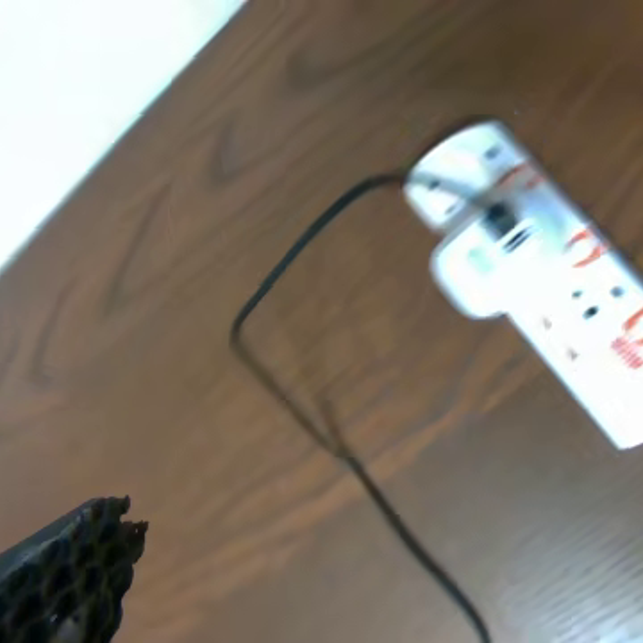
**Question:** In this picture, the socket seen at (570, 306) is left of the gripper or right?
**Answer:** Right.

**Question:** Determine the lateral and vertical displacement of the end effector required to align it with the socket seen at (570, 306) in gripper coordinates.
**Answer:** Right 0.098 metres and down 0.059 metres.

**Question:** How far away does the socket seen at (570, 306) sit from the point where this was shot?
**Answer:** 0.329 metres.

